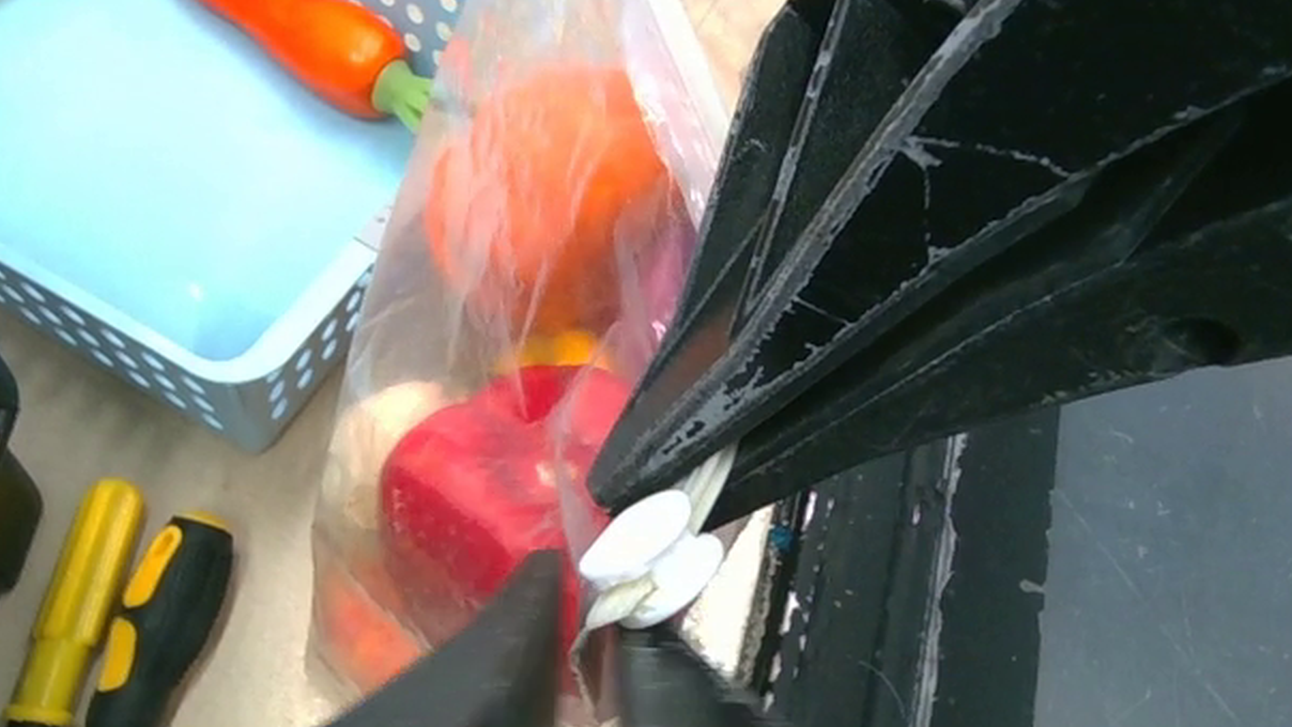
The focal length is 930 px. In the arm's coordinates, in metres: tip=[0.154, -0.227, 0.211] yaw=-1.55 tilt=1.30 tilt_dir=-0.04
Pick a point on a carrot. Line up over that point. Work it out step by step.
Carrot: at (317, 31)
Going straight down, the gripper lands at: (589, 573)
Gap right in the image ≈ -0.094 m
Gap up in the image ≈ 0.273 m
Image right, in the arm's axes = (cos(yaw), sin(yaw)) = (cos(-1.55), sin(-1.55)) = (0.021, -1.000)
Image up, in the arm's axes = (-sin(yaw), cos(yaw)) = (1.000, 0.021)
Move = gap right * image right + gap up * image up = -0.094 * (0.021, -1.000) + 0.273 * (1.000, 0.021) = (0.271, 0.100) m
Goal = tip + move = (0.154, -0.227) + (0.271, 0.100) = (0.425, -0.127) m
Length of the move = sqrt(0.271^2 + 0.100^2) = 0.289 m
Lined up to begin with (within 0.02 m)? 0.289 >= 0.02, so no
